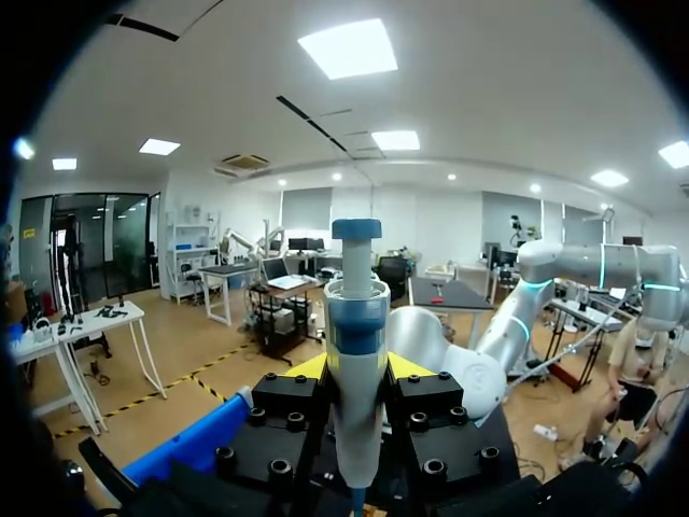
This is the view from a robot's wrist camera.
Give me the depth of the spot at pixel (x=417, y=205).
roughly 5.03 metres
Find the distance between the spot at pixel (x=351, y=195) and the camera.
roughly 5.54 metres
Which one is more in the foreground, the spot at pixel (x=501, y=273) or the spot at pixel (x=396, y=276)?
the spot at pixel (x=396, y=276)
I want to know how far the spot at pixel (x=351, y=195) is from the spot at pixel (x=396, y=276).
roughly 3.08 metres
